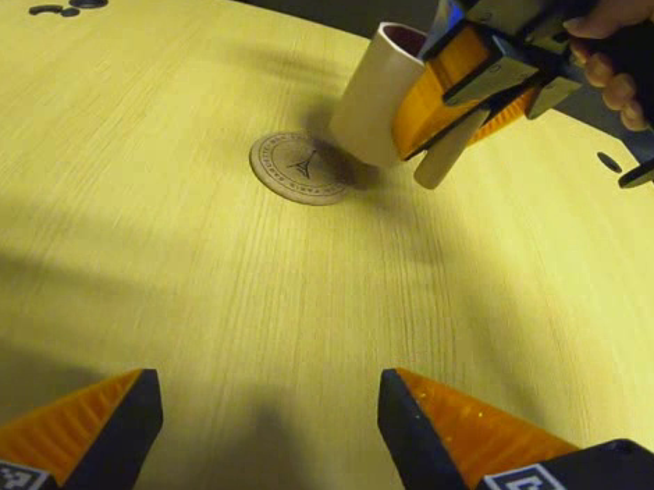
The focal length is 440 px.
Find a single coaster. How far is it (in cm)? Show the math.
Position in the image: (299, 167)
Opposite edges: (256, 142), (349, 195)
Size in the image = √((349 − 256)² + (195 − 142)²) = 107 px
Real size ≈ 9.6 cm
Depth = focal length × real size / size in the image = 440 × 9.6 / 107 = 39.5 cm
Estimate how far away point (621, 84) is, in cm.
17.4
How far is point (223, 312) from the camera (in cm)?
25.0
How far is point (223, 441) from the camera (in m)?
0.19
